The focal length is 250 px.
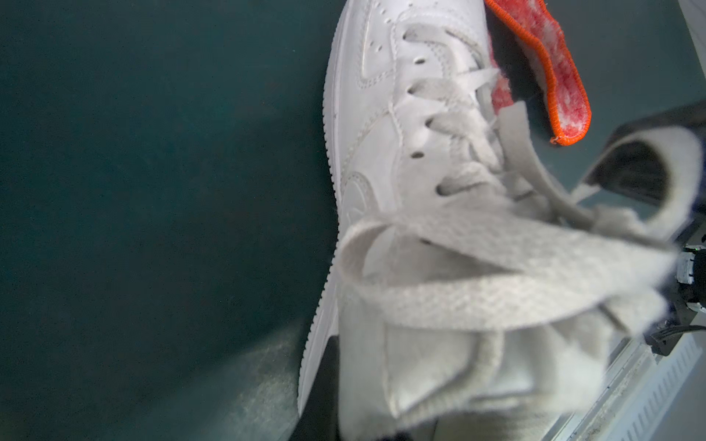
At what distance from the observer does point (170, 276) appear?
12.9cm

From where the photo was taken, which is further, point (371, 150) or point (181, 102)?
point (181, 102)

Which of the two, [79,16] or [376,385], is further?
[79,16]

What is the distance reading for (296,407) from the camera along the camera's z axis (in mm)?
144

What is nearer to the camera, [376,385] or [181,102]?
[376,385]

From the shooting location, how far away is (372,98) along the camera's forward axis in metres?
0.102

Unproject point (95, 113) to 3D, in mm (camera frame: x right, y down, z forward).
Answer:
(-128, -48, 124)

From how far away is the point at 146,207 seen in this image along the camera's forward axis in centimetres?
12.7

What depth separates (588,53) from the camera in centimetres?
27.2

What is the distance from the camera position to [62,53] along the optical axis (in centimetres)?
12.1

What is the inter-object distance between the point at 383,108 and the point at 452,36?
4.6cm

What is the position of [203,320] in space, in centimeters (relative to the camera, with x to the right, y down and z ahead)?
(-7.9, 5.3, 13.2)

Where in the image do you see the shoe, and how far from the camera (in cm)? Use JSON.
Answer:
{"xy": [374, 114], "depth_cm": 9.9}

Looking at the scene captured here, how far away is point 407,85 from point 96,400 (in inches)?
7.58

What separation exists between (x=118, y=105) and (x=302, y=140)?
94mm

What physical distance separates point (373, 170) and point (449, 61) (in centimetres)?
5.4

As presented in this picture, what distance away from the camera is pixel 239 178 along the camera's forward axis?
0.143 meters

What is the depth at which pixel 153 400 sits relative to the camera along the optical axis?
12.2cm
